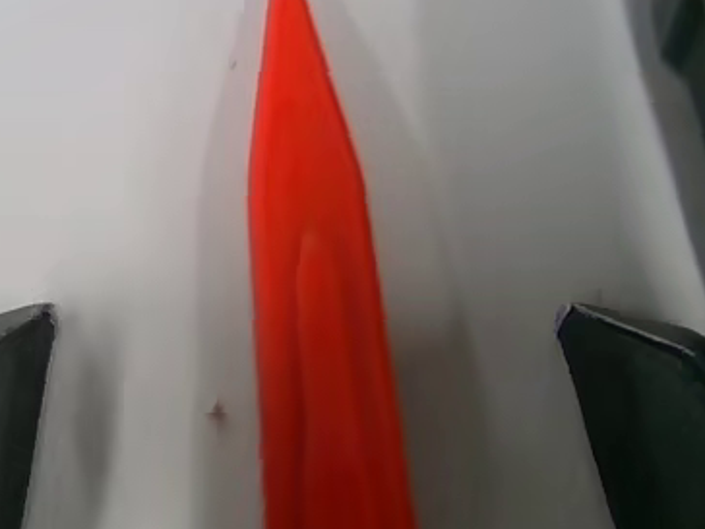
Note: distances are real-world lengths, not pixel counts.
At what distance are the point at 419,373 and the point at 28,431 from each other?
5.1 centimetres

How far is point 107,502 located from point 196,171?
0.164ft

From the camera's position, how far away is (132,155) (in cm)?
11.7

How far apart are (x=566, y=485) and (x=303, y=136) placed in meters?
0.06

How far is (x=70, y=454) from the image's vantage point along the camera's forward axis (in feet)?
0.31

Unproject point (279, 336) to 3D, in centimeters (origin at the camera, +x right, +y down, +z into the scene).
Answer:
(-0.9, 0.9, 9.5)

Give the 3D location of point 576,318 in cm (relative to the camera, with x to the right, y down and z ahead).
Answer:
(2.8, 0.7, 10.1)

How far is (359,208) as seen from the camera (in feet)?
0.34

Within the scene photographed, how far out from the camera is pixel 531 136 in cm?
11.7

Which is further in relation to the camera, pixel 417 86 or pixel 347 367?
pixel 417 86

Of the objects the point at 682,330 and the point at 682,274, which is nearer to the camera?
the point at 682,330

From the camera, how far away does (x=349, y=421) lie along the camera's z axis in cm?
9.0

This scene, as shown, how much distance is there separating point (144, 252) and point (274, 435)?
3.5 centimetres

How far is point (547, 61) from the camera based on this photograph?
0.405 feet

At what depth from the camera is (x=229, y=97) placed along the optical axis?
121 millimetres

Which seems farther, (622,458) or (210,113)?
(210,113)

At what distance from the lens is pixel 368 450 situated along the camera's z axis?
0.09 metres

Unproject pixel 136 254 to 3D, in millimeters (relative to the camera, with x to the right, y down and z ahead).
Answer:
(-31, -1, 108)

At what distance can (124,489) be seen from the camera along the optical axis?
3.64 inches

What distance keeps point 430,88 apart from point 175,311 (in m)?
0.05
